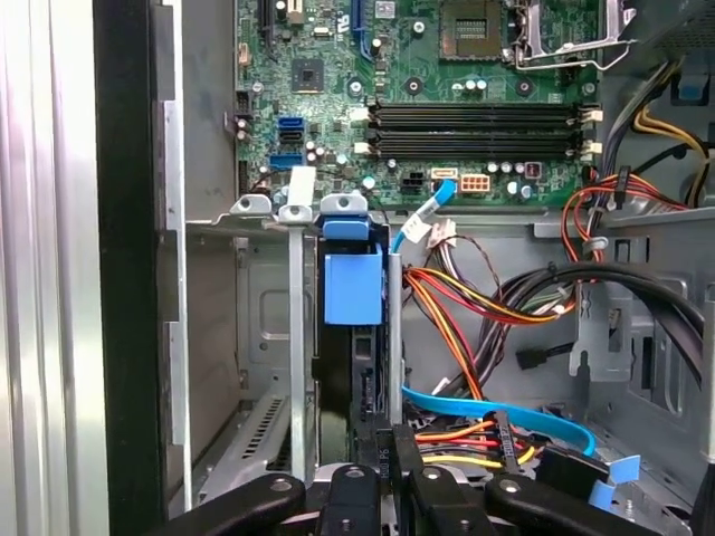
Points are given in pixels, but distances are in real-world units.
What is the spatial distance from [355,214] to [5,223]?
30.3 cm

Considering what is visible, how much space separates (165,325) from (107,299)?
0.021 meters

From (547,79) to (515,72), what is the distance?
23 millimetres

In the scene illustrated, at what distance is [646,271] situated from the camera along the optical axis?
0.764 ft

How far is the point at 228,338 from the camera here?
291 mm

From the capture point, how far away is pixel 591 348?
0.876ft

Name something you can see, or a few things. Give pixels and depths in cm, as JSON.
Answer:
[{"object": "disk", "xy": [351, 289], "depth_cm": 16.6}]

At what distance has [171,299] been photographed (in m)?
0.156

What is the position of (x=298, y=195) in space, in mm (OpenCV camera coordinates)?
(-32, -43, 242)

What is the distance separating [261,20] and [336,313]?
9.18 inches

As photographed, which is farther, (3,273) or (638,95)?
(3,273)

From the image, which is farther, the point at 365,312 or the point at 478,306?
the point at 478,306

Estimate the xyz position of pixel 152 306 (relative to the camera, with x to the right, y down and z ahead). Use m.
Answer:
(-0.070, 0.011, 0.149)

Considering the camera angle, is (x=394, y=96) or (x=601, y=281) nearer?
(x=601, y=281)

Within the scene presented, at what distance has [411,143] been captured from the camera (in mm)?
298

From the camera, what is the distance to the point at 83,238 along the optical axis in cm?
32.2

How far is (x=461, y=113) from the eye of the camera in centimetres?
29.7

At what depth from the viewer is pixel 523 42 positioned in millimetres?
293
